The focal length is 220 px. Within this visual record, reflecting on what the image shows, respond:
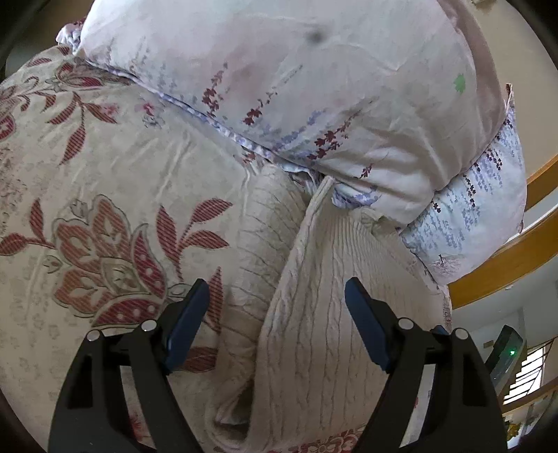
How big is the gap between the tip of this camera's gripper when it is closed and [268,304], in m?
0.017

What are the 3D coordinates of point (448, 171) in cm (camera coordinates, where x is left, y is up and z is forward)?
(-24.4, 8.1, 22.7)

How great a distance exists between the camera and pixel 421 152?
0.596ft

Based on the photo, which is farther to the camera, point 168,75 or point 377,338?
point 168,75

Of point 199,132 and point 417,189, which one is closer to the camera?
point 199,132

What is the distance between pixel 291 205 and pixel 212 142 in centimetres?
9.1

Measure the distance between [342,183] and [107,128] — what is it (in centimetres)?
24.0

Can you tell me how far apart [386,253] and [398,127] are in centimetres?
19.0

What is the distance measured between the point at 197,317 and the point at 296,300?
78 millimetres

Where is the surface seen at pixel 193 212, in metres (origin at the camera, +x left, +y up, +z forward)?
(0.058, 0.010, 0.140)

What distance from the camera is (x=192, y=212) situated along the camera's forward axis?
139 mm

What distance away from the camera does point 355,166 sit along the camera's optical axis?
194mm

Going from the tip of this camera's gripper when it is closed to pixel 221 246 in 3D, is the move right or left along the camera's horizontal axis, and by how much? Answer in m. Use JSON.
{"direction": "left", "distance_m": 0.038}

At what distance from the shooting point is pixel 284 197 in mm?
184

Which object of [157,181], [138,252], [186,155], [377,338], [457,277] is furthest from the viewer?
[457,277]

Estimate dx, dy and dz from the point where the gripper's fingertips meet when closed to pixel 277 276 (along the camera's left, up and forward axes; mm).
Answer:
(0, 1, 16)

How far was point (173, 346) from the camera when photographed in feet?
0.211

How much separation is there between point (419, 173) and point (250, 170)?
0.195 metres

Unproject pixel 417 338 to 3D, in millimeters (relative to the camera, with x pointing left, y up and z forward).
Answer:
(-54, -43, 62)

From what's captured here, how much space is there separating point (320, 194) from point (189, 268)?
124 mm

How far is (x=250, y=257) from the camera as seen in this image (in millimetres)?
139

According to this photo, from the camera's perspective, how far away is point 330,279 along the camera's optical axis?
0.184 metres

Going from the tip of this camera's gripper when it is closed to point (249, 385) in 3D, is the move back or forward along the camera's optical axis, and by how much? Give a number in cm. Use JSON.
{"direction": "back", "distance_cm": 3.5}

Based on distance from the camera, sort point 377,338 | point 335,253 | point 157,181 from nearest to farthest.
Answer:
1. point 377,338
2. point 157,181
3. point 335,253

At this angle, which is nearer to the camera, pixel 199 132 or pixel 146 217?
pixel 146 217

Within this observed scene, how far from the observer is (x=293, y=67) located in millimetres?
119

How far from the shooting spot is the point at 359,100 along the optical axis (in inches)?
5.37
